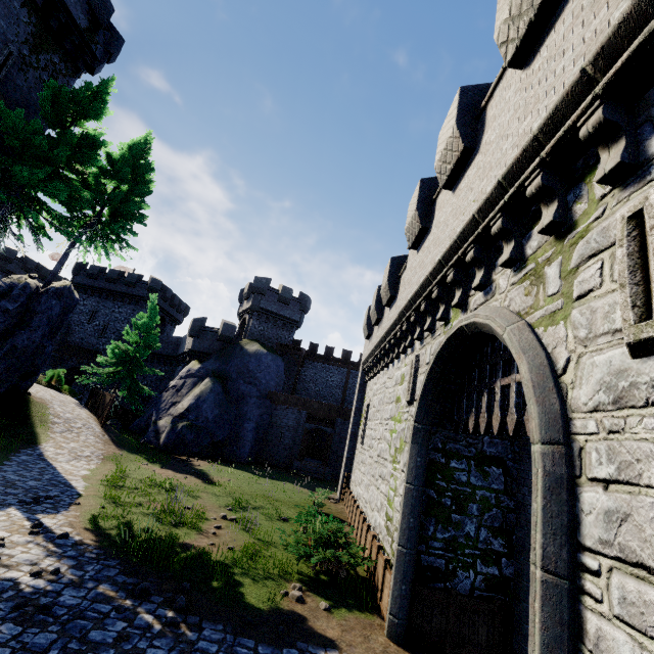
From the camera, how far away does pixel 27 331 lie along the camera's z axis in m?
17.0

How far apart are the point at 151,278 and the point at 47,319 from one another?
26064mm

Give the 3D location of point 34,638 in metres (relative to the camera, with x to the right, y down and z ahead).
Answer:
(-4.57, 4.85, 5.10)

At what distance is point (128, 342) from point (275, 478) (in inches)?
1168

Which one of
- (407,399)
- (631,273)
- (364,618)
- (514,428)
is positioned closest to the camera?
(631,273)

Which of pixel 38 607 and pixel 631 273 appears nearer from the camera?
pixel 631 273

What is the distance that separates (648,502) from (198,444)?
25.3m

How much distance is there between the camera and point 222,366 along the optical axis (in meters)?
29.4

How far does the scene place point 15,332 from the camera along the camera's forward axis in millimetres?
16766

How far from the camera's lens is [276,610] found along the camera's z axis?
7.22 metres

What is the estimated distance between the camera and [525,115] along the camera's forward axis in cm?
504

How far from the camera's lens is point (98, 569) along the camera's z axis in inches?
287

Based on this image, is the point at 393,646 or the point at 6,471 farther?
the point at 6,471

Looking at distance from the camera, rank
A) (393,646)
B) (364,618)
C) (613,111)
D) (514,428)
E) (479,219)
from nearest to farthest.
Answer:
1. (613,111)
2. (514,428)
3. (479,219)
4. (393,646)
5. (364,618)

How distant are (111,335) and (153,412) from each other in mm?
19891

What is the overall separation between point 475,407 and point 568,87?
5.62 metres

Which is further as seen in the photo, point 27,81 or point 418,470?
point 27,81

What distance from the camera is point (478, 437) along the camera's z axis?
8367 mm

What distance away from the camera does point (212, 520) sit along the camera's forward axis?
1186 cm

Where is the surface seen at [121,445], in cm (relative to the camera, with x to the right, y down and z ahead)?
(-1264, 725, 2008)

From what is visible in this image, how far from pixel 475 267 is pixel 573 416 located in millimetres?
3799

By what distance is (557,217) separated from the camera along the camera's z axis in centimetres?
431

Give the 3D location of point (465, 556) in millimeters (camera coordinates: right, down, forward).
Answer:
(3247, 5380, 7668)
